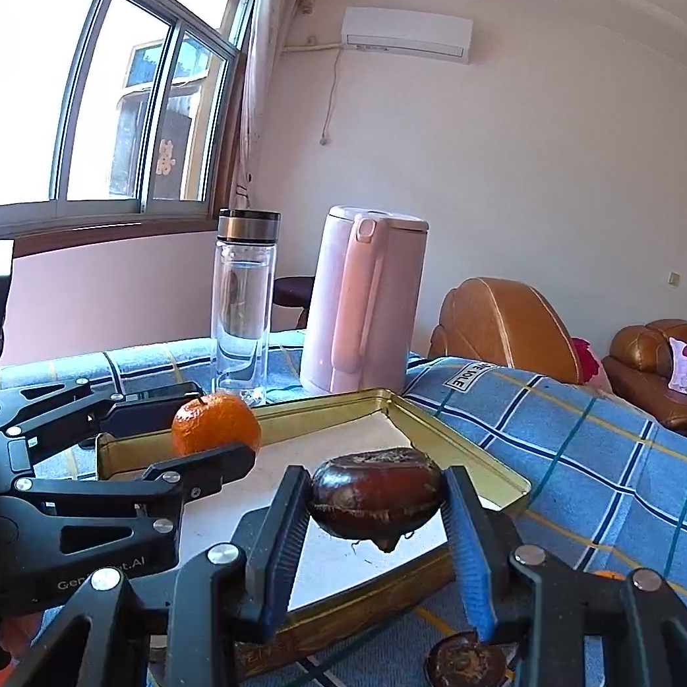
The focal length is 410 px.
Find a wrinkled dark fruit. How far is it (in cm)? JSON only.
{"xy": [376, 496], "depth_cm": 10.1}
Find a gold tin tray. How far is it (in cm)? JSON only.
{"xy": [318, 625], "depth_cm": 17.4}
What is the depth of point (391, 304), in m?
0.45
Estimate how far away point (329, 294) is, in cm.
45.7
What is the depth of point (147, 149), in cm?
135.0
